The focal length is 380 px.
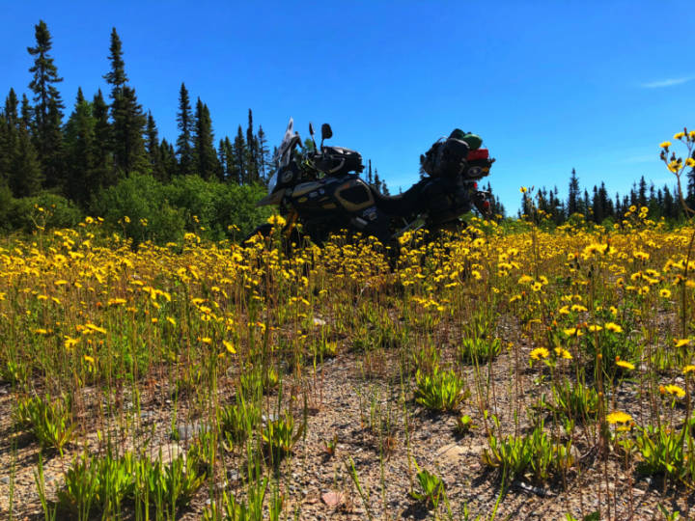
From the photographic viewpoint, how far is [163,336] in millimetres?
4309

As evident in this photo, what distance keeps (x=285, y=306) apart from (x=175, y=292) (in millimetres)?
1446

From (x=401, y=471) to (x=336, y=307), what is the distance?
2893 mm

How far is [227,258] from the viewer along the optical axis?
5246mm

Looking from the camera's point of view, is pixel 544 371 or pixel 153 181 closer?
pixel 544 371

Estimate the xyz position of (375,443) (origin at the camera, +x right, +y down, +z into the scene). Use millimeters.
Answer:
(183, 1177, 2463)

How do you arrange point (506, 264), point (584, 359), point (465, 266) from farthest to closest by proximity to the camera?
point (465, 266) > point (584, 359) > point (506, 264)

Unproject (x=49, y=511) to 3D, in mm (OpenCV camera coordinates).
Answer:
(-1437, 1213, 1848)

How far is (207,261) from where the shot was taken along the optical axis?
4887 mm

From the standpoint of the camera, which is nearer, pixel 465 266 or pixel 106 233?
pixel 465 266

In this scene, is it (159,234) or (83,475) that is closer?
(83,475)

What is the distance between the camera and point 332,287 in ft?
17.8

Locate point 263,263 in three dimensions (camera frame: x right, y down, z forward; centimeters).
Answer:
(-111, 4, 502)

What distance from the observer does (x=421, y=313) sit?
4379 mm

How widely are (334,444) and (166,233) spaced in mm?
14638

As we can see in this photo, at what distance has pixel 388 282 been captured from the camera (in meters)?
5.47

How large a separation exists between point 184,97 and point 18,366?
62.8 m

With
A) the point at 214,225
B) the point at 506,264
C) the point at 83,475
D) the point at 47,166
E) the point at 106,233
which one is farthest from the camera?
the point at 47,166

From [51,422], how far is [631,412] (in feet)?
12.5

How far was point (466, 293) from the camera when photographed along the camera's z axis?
4367mm

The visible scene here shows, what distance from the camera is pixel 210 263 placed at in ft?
15.9

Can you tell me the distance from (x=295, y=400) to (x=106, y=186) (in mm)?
44898

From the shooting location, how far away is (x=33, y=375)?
3635 mm
